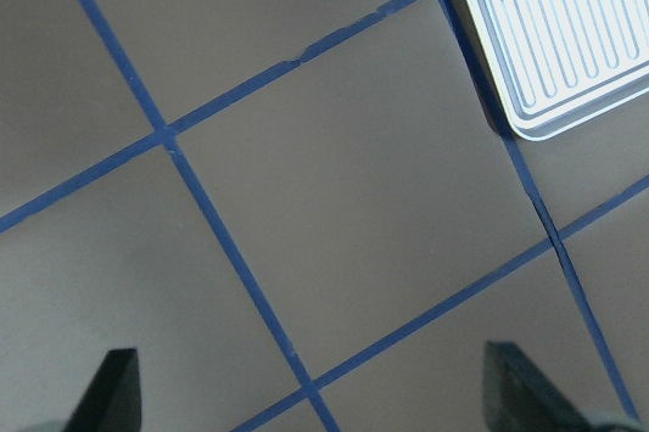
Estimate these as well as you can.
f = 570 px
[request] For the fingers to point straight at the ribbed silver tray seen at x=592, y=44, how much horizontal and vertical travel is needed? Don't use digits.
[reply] right by twenty-five centimetres / up by eleven centimetres
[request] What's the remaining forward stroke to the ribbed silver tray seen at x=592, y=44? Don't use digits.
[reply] thirty-two centimetres
